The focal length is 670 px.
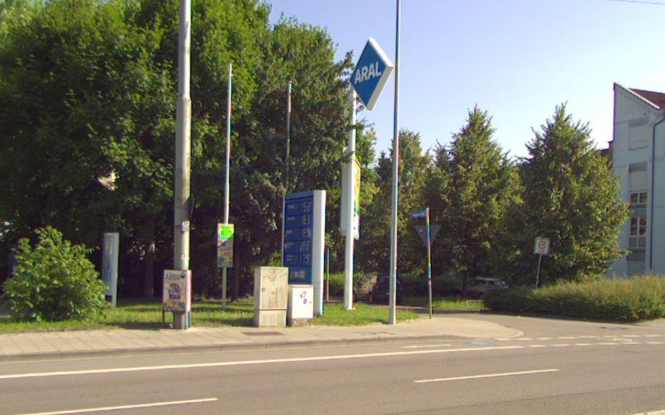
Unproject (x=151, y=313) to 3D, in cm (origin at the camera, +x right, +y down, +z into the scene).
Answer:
(-436, 245, 1584)

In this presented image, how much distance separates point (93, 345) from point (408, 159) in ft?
122

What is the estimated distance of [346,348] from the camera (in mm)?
12793

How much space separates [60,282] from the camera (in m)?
14.8

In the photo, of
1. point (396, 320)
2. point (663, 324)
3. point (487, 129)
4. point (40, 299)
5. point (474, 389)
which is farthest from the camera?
point (487, 129)

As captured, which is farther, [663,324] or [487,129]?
[487,129]

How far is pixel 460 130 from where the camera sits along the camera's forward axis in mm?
40540

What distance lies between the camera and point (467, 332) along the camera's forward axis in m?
16.6

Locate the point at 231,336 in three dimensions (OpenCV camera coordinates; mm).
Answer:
(-2070, 2512, 13446)

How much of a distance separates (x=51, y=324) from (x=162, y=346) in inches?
113

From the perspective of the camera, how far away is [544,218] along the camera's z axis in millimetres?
29870

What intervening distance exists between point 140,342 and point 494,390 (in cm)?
689

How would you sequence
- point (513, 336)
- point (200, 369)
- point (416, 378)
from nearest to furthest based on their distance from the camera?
point (416, 378), point (200, 369), point (513, 336)

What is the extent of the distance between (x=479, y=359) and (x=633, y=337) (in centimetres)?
674

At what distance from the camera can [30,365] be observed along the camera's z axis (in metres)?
9.94

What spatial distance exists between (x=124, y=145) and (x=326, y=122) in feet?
21.4

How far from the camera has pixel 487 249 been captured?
3099 centimetres

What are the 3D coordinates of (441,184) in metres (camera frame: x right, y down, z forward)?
(5.94, -1.15, 37.85)

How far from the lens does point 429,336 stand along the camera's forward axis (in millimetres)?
15559

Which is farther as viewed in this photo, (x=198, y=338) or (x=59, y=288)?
(x=59, y=288)

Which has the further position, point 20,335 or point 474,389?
point 20,335

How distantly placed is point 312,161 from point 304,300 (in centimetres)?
563

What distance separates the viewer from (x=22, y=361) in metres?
10.3
